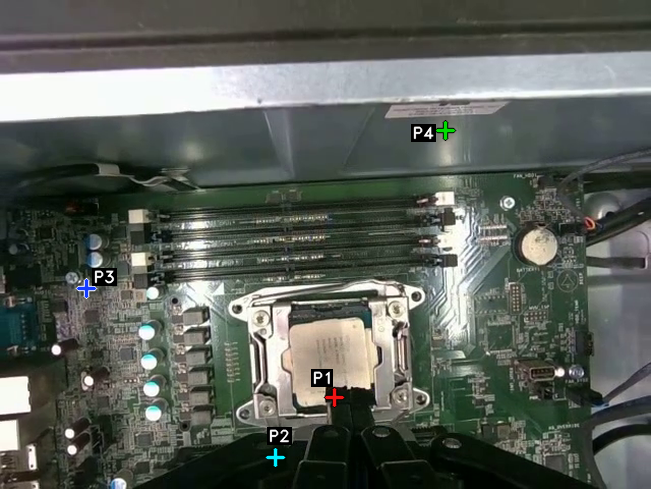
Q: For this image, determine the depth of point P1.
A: 0.153 m
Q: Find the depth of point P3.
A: 0.208 m
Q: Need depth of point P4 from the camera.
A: 0.127 m
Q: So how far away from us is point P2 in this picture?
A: 0.100 m
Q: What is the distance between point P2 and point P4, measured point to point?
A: 0.107 m
